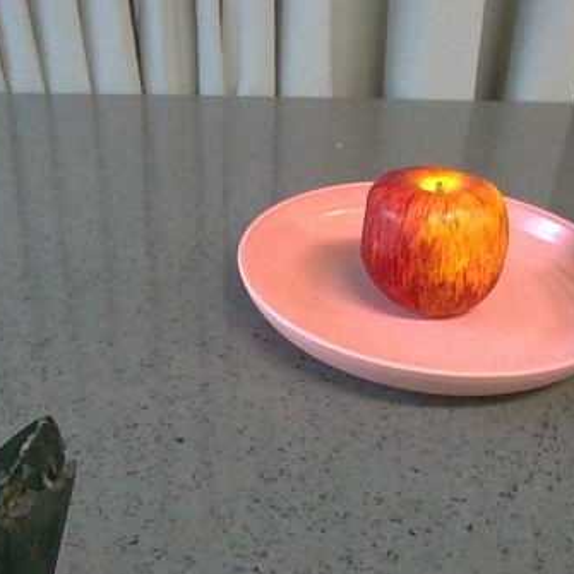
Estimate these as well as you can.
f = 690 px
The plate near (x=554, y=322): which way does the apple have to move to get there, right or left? Right.
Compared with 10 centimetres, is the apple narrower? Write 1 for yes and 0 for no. 1
